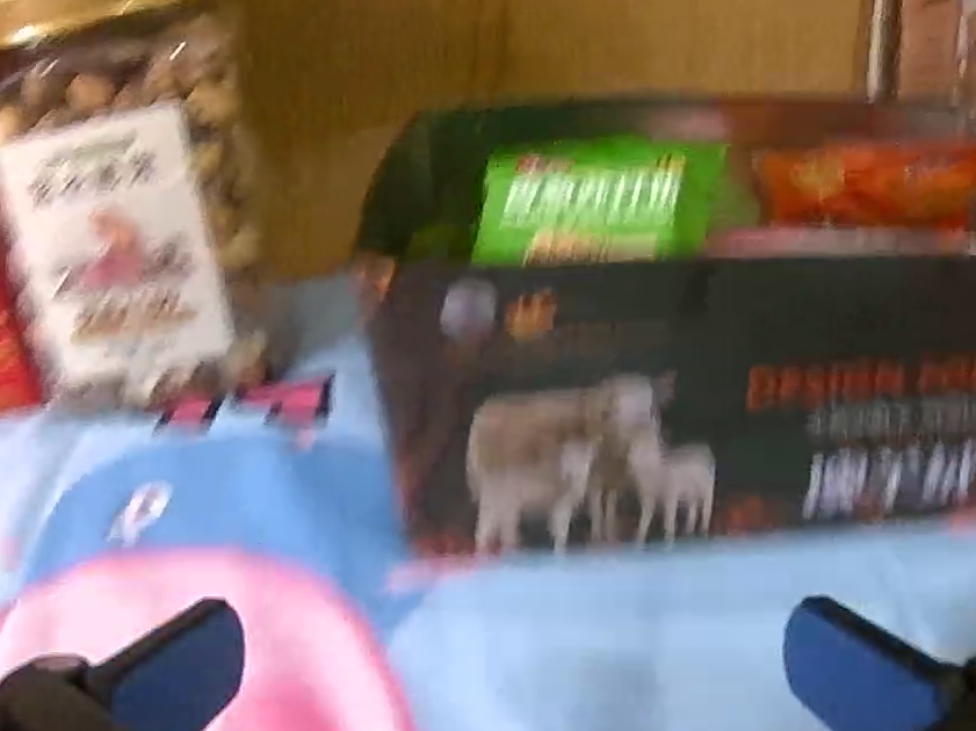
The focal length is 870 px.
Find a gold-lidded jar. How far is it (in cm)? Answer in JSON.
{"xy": [120, 178], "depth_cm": 23.4}
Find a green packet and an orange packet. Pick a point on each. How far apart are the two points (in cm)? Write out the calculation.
Green packet: at (586, 198), depth ≈ 22.7 cm
Orange packet: at (861, 181), depth ≈ 24.1 cm
Offset in the image plane ≈ 8.6 cm
Depth offset = 24.1 - 22.7 = 1.4 cm
Distance = √(offset in the image plane² + depth offset²) = √(8.6² + 1.4²) = 8.7 cm
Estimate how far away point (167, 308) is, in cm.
26.1
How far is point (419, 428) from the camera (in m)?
0.193
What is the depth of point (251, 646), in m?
0.196
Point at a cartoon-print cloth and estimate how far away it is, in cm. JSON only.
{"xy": [599, 652], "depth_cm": 19.2}
